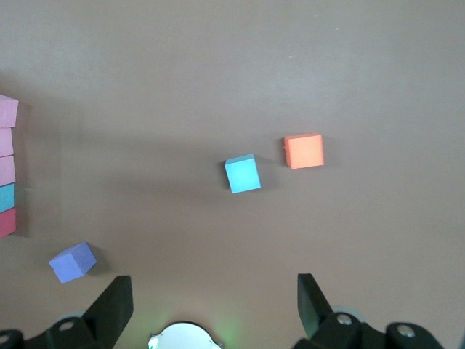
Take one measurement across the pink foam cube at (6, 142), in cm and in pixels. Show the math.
Actual span ≈ 5.8 cm
Edge pixels: (6, 128), (6, 155)
Apparent span = 155 − 128 = 27 px
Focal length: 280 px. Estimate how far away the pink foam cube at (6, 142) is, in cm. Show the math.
Distance from the camera = focal length × actual span / apparent span = 280 × 5.8 / 27 = 60.1 cm
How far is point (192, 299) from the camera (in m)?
0.69
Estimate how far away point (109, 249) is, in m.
0.67
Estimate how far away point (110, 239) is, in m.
0.66
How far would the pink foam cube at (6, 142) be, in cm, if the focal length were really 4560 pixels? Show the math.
Distance from the camera = focal length × actual span / apparent span = 4560 × 5.8 / 27 = 979.6 cm
